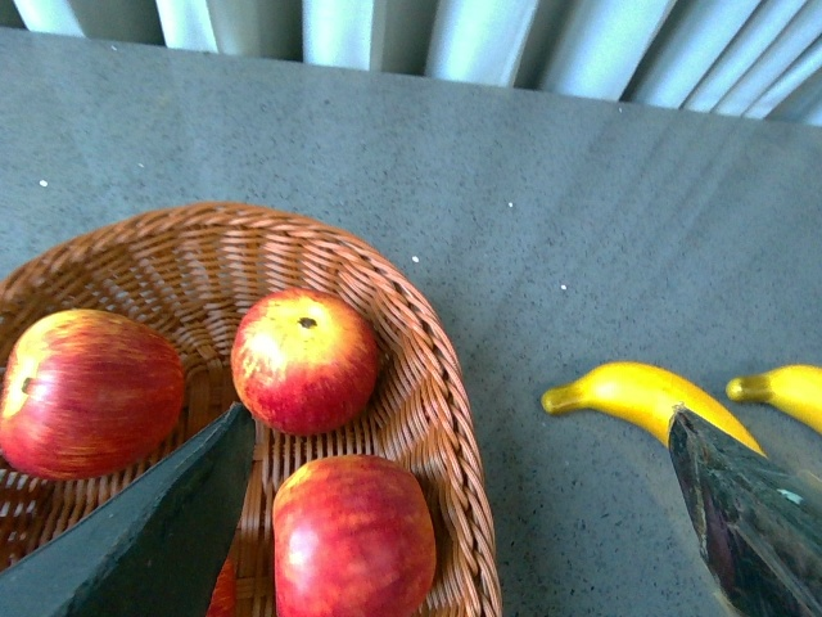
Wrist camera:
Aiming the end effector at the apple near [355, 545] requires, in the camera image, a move down.
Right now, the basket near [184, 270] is 24.2 centimetres from the gripper tips.
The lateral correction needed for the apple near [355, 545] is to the left.
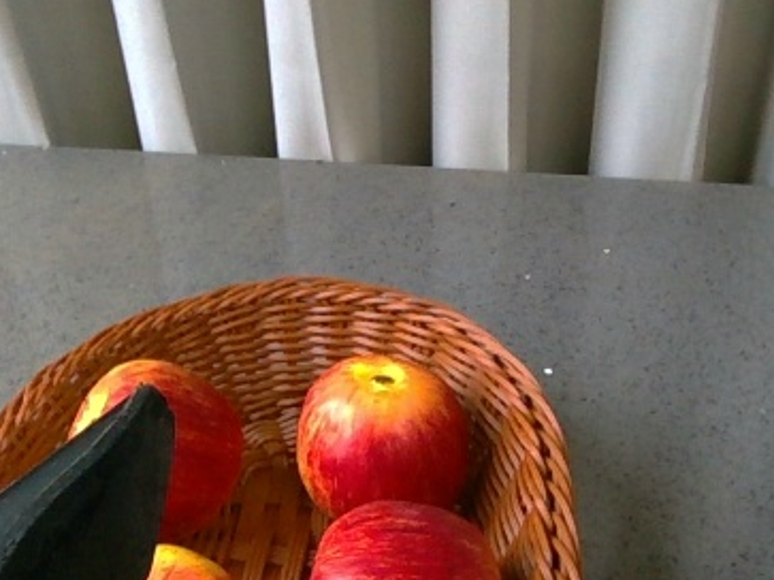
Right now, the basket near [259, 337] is 34.3 centimetres from the gripper tips.
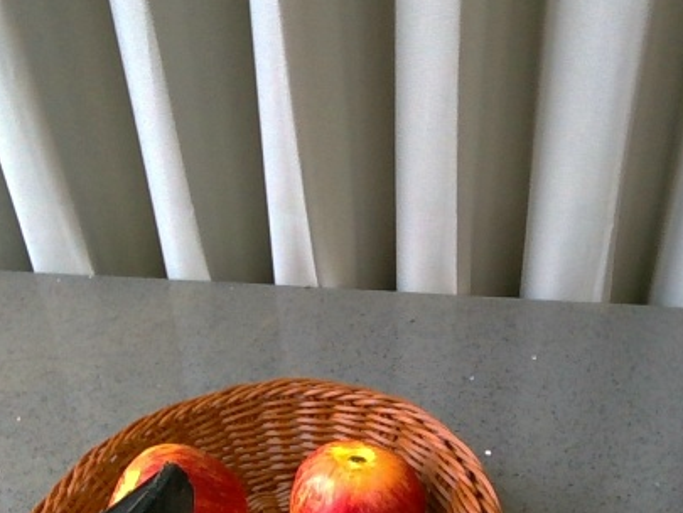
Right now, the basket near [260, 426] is 34.3 centimetres from the gripper tips.
